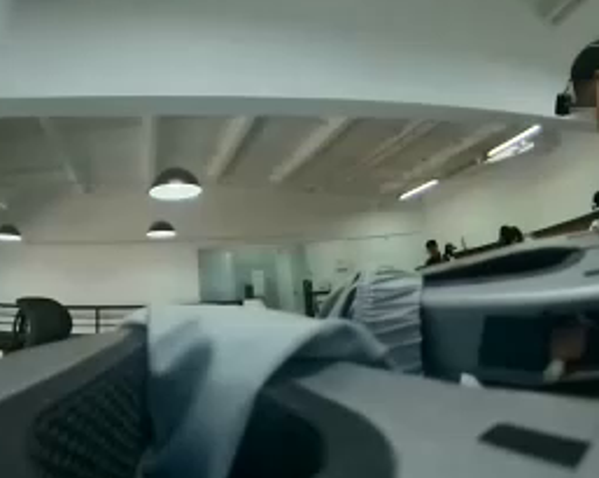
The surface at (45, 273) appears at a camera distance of 224.8 inches.
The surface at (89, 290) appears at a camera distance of 239.9 inches.
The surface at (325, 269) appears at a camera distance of 318.2 inches.
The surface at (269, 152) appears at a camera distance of 259.9 inches.
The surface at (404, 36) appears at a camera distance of 90.4 inches.
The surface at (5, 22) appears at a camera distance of 46.0 inches.
